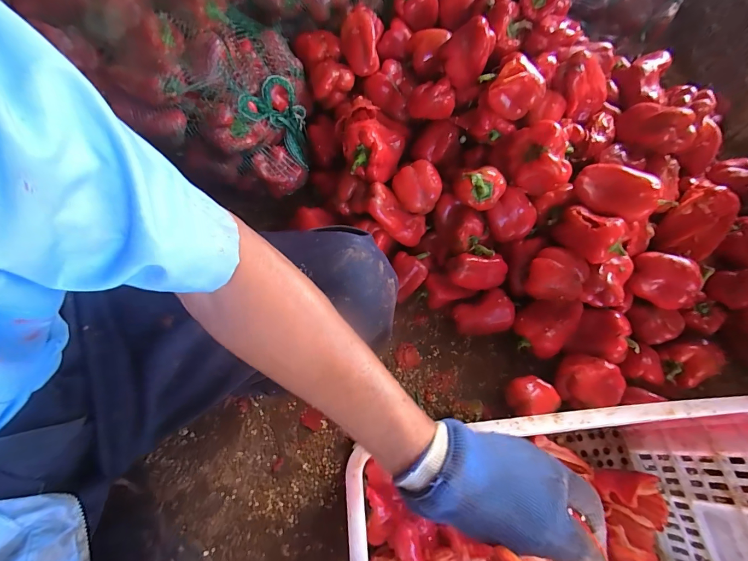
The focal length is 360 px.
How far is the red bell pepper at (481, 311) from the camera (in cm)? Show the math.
Edges: (457, 329), (513, 304)
Physical size ≈ 11.9 cm
Size in the image = √((513 − 457)² + (329 − 304)²) = 61 px
Depth = focal length × physical size ÷ size in the image = 360 × 11.9 ÷ 61 = 70.2 cm
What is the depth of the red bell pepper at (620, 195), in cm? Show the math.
Edges: (574, 180), (666, 203)
Physical size ≈ 16.3 cm
Size in the image = √((666 − 574)² + (203 − 180)²) = 95 px
Depth = focal length × physical size ÷ size in the image = 360 × 16.3 ÷ 95 = 61.8 cm
